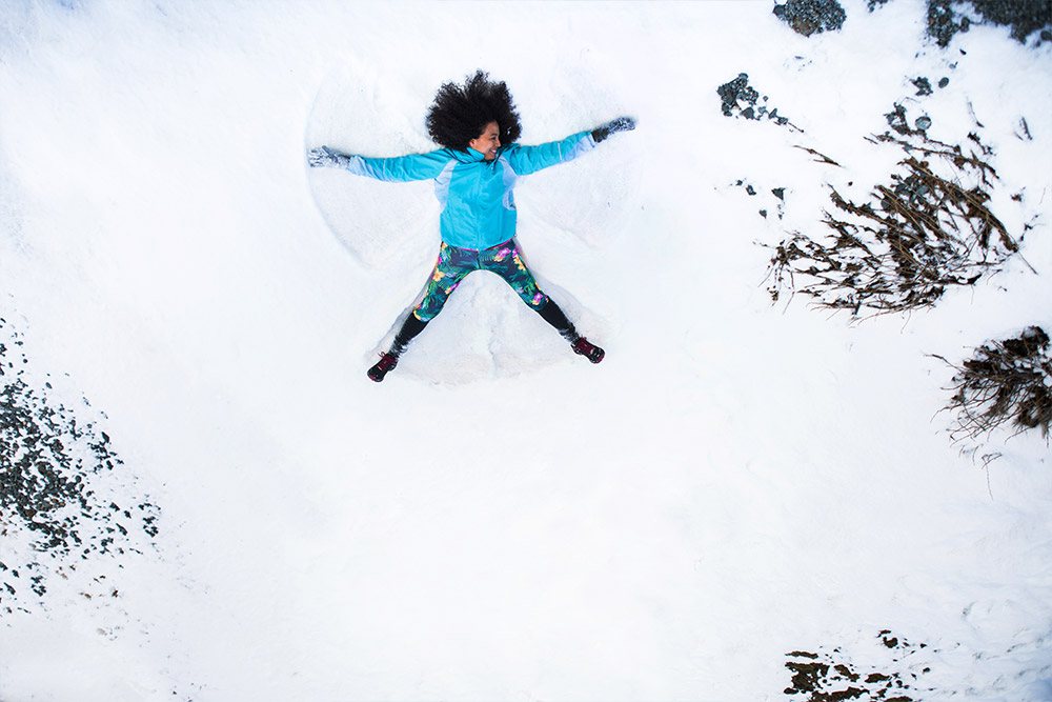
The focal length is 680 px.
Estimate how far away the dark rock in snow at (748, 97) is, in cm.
316.4
